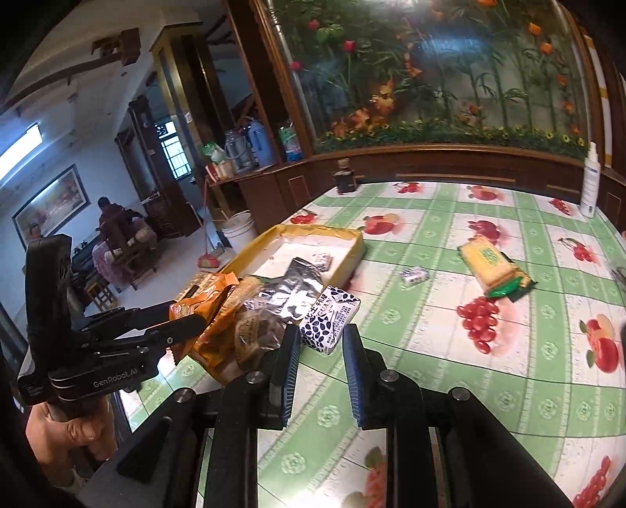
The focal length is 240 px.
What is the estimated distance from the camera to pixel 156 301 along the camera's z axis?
2042 millimetres

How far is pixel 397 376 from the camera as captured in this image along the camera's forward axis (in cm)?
7.8

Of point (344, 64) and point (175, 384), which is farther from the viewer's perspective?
point (344, 64)

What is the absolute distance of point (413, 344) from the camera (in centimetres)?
23.2

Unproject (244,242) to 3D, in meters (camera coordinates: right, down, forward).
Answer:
(-0.642, -0.232, 1.983)

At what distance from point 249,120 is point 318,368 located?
1946mm

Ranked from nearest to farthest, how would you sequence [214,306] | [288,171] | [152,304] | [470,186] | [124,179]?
[214,306] → [470,186] → [288,171] → [152,304] → [124,179]

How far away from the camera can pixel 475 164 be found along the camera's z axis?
930mm

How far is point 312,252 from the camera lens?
16.86 inches

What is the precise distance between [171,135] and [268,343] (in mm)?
5779

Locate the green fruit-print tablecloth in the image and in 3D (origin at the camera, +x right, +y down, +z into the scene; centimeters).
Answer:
(509,375), at (18.2, 10.2, 16.1)

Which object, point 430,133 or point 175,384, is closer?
point 175,384

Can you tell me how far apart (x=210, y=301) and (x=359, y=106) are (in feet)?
4.41

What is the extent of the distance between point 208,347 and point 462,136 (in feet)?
4.34

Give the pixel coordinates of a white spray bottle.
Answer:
[589,183]

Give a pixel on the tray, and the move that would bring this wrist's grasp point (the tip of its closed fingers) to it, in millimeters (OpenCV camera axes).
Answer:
[352, 250], offset (46, -64, 213)

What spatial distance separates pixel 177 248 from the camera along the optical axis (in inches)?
121.09

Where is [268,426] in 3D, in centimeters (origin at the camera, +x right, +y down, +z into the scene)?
(-1.7, 5.1, 6.4)

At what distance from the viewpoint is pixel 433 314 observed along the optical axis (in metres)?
0.25

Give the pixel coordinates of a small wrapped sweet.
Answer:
(415, 275)

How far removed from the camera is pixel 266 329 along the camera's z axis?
26.0cm
